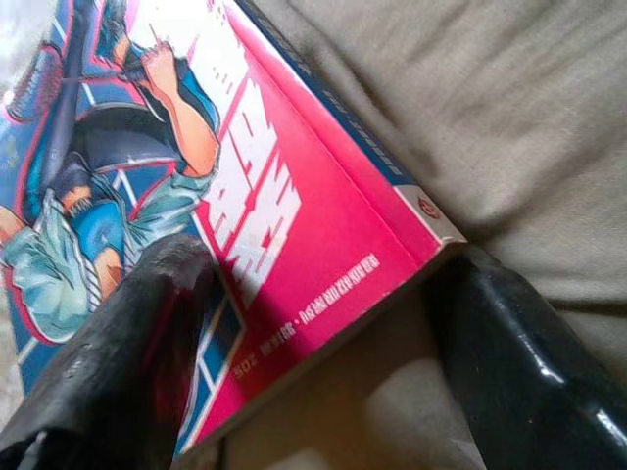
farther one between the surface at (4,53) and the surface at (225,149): The surface at (4,53).
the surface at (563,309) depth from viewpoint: 3.1 inches.
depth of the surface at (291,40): 4.7 inches.
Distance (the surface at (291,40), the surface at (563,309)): 4.0 inches.
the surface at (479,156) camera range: 3.4 inches.
